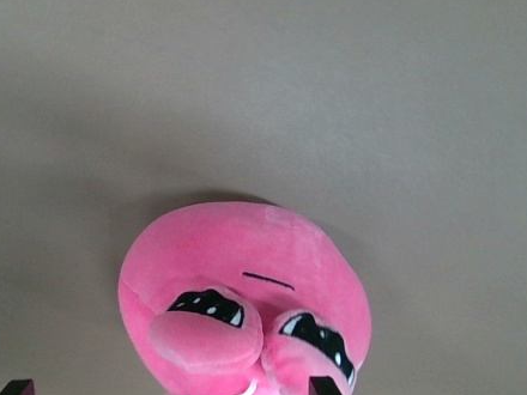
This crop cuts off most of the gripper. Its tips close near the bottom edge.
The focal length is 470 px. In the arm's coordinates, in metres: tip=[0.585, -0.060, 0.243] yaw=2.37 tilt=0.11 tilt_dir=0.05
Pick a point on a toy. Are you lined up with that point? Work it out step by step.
Toy: at (241, 311)
Going straight down, the gripper lands at: (195, 288)
Offset right in the picture ≈ 0.026 m
Offset up in the picture ≈ -0.007 m
Picture right, in the arm's axes = (cos(yaw), sin(yaw)) = (cos(2.37), sin(2.37)) = (-0.717, 0.697)
Picture up, in the arm's axes = (-sin(yaw), cos(yaw)) = (-0.697, -0.717)
Move = offset right × picture right + offset up × picture up = 0.026 × (-0.717, 0.697) + (-0.007) × (-0.697, -0.717) = (-0.014, 0.023) m
Target = tip + move = (0.585, -0.060) + (-0.014, 0.023) = (0.571, -0.037) m
Distance to move = √((-0.014)² + 0.023²) = 0.027 m
Lined up (within 0.02 m)? 0.027 ≥ 0.02, so no
